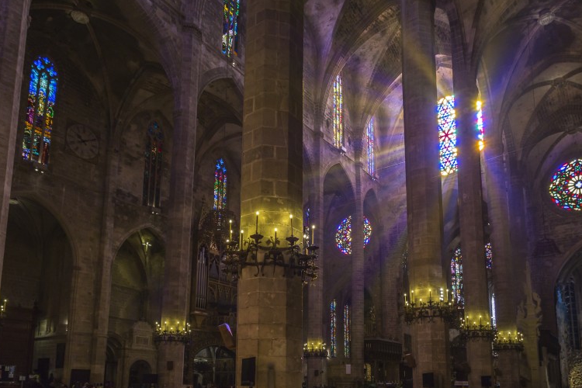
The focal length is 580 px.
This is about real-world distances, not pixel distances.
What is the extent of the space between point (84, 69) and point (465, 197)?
17.8 meters

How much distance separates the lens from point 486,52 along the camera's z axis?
29571mm

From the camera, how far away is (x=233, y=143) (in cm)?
3421

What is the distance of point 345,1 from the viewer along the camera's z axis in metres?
31.1

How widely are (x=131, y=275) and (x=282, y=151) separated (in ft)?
74.8

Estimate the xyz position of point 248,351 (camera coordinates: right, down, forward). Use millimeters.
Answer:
(-668, 2480, 9115)

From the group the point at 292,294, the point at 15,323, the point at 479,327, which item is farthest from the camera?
the point at 15,323

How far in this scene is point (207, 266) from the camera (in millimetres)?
29400

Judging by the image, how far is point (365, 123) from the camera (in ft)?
122

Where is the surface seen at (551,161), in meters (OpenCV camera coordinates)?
(17.81, -2.25, 39.53)

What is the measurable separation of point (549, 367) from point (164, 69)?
26.6 meters

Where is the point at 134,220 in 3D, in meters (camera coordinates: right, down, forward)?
(-7.65, 1.31, 28.30)

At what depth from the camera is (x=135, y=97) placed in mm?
27949

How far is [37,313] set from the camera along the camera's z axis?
87.5 feet

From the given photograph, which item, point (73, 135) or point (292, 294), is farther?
point (73, 135)

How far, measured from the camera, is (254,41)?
34.9ft

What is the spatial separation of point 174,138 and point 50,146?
642 centimetres

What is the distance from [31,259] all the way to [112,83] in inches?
361

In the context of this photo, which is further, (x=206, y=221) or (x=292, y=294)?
(x=206, y=221)

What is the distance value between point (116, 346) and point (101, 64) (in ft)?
44.6

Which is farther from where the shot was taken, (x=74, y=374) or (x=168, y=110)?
(x=168, y=110)

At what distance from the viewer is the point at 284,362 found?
896 cm

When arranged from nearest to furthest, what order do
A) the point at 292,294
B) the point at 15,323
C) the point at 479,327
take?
the point at 292,294
the point at 479,327
the point at 15,323
